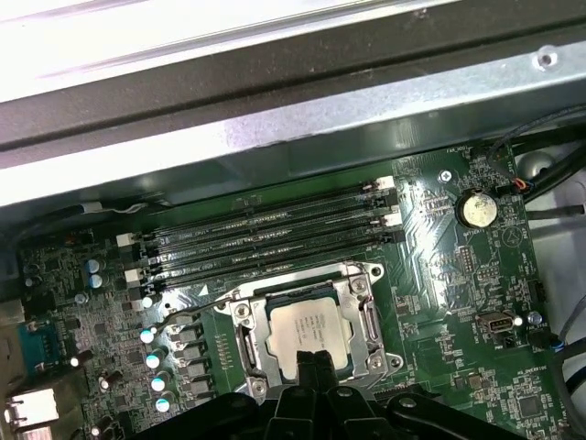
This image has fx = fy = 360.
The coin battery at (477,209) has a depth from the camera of 20.9 cm.
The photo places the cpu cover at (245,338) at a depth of 21.2 cm.
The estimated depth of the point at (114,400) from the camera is 21.6 cm.
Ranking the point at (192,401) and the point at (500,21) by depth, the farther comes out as the point at (192,401).
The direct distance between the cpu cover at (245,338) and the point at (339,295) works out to 6.0 cm.
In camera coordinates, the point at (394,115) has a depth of 6.7 cm.
